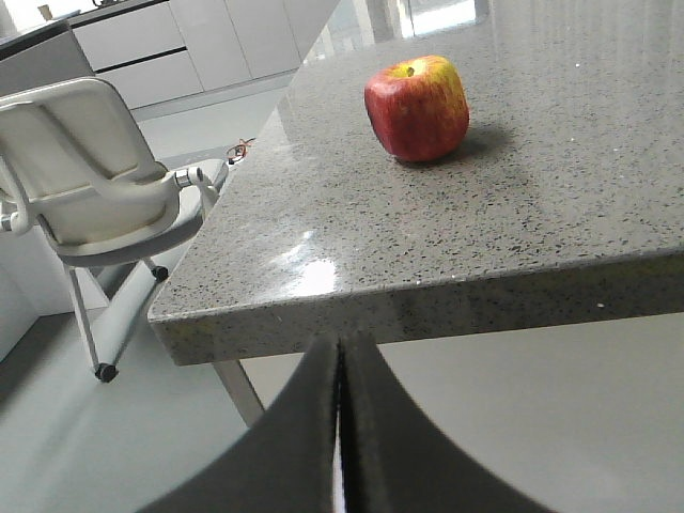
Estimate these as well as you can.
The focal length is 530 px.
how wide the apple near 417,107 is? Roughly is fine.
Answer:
6 centimetres
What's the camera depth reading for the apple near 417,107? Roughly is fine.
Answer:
35 centimetres
